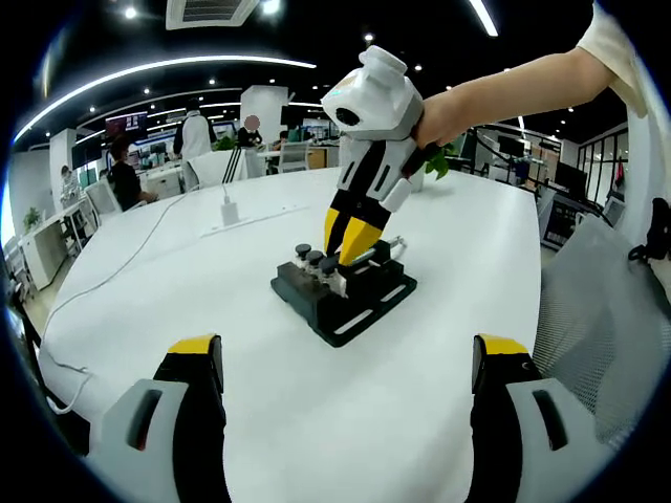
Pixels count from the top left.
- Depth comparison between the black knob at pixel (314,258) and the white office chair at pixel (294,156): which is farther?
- The white office chair, I'd say.
